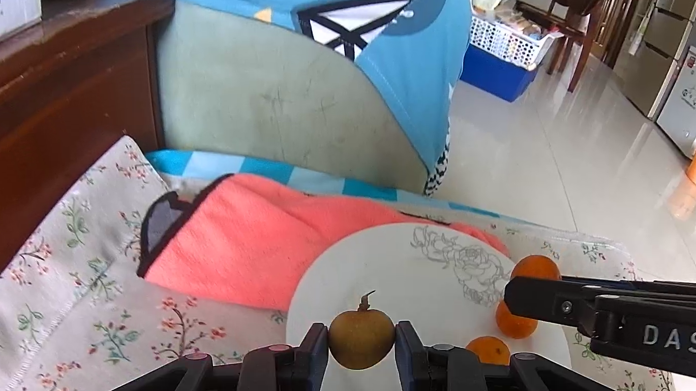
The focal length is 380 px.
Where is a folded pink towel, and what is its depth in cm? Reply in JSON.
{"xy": [242, 245], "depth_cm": 26.1}
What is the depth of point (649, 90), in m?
2.22
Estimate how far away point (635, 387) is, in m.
0.25
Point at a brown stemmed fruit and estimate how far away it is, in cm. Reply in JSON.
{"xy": [362, 340], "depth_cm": 14.2}
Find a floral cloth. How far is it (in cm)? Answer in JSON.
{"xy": [59, 296], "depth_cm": 21.6}
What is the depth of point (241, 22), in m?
0.31
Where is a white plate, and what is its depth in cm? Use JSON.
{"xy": [389, 265], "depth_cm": 28.6}
